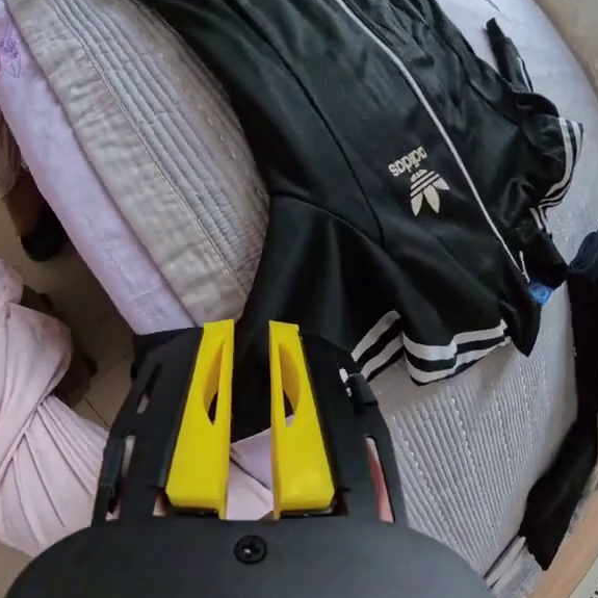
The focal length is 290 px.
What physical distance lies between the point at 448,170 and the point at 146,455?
33.4 cm

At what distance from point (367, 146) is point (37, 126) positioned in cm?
28.0

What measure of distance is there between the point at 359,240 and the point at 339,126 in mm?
99

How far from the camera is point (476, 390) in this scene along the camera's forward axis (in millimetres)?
290

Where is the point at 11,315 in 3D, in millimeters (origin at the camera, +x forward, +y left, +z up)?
(206, 294, -10)

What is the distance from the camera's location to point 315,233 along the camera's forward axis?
0.671 ft

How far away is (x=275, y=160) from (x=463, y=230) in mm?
197

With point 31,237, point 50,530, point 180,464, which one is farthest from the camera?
point 31,237

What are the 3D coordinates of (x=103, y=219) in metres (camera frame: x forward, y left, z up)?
(0.178, 0.140, 0.061)

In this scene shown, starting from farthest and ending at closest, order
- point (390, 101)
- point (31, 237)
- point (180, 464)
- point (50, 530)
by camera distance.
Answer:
point (31, 237)
point (390, 101)
point (50, 530)
point (180, 464)

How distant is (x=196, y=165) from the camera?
0.640 feet

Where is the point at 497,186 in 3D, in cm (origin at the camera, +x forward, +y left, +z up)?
(30.6, -24.7, 14.0)

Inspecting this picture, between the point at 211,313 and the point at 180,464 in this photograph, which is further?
the point at 211,313

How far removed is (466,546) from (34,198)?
945 mm

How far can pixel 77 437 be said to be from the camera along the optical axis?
204 millimetres

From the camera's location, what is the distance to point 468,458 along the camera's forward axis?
29.1cm

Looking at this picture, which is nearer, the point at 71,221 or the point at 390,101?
the point at 71,221

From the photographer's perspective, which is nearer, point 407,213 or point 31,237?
point 407,213

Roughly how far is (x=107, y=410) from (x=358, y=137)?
2.321 ft

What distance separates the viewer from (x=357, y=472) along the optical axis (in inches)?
2.46

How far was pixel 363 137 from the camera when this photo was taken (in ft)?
0.76

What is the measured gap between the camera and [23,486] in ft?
0.45

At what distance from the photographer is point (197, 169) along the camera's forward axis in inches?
7.69
